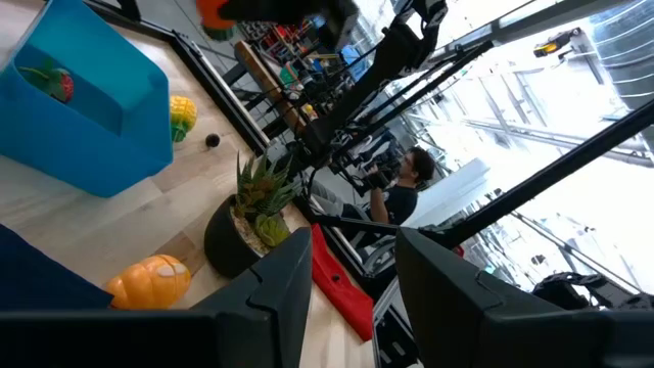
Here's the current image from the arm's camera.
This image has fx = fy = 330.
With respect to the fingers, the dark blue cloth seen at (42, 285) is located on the left.
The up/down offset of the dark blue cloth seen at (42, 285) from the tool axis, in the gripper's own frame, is 2.9 inches down.
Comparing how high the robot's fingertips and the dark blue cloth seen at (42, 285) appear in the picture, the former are higher.
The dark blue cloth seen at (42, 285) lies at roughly 8.1 inches from the camera.
